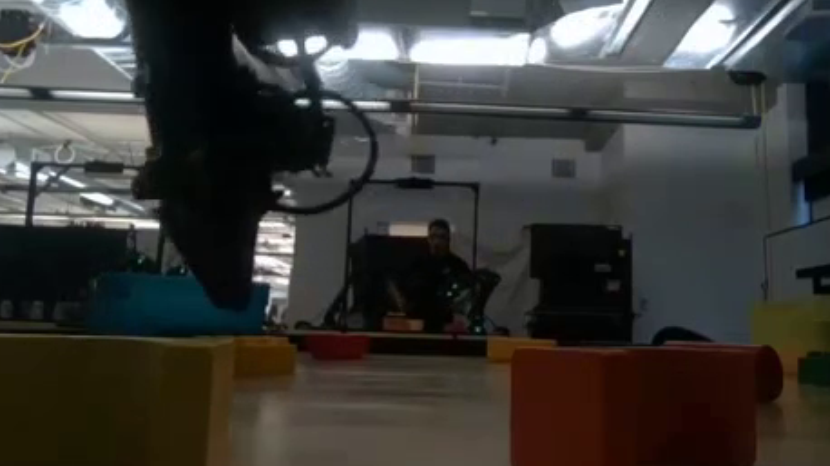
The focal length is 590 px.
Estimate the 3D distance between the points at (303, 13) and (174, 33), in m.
0.07
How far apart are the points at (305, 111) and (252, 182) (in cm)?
7.0
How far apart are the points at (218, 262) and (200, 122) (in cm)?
8.1
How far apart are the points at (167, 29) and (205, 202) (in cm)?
10.1
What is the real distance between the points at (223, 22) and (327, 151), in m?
0.10
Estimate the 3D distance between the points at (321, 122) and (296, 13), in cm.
7.3
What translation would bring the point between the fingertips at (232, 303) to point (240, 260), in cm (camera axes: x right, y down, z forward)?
1.3, -2.8, -2.3
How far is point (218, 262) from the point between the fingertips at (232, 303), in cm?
4.1
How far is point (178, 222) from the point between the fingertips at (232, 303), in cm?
6.2
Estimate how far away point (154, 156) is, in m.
0.35
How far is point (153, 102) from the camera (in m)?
0.34
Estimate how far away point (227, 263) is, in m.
0.35
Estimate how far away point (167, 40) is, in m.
0.33
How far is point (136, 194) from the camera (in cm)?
40.4
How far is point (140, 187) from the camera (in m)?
0.39
